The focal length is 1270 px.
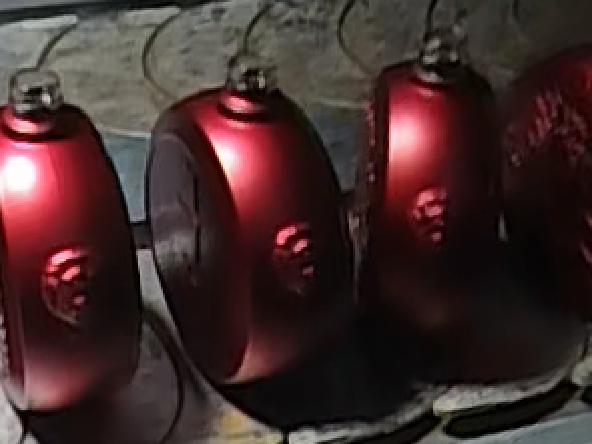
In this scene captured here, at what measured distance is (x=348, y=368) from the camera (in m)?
0.608

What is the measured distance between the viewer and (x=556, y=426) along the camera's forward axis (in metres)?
0.599

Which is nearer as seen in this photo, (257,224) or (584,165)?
(257,224)

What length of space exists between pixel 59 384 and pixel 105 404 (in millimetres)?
34

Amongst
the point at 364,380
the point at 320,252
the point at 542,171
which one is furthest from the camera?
the point at 542,171

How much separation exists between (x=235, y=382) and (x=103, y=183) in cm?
11.4

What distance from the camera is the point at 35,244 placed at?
1.902ft

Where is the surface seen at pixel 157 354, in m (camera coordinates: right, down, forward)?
(-0.070, 0.067, 0.638)

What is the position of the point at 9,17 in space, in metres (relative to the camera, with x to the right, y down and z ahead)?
(-0.208, -0.149, 0.912)

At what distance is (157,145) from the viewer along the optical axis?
1.986ft

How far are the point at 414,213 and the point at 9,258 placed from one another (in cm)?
18.9

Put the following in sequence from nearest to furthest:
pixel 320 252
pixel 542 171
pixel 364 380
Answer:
pixel 320 252 < pixel 364 380 < pixel 542 171

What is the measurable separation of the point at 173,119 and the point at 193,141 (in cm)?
1.7

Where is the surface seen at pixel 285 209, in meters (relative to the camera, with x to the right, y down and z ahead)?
(-0.005, -0.005, 0.558)

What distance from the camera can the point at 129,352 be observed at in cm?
55.5

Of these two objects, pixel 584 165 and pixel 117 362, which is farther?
pixel 584 165

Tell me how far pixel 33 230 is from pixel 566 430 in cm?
26.5

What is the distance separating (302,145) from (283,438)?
142mm

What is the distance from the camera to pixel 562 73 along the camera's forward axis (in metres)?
0.648

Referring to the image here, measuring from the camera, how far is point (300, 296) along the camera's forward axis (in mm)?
559

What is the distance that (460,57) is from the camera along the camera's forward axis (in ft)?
1.997

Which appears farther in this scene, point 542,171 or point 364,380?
point 542,171

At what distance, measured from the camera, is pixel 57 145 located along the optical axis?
0.540m
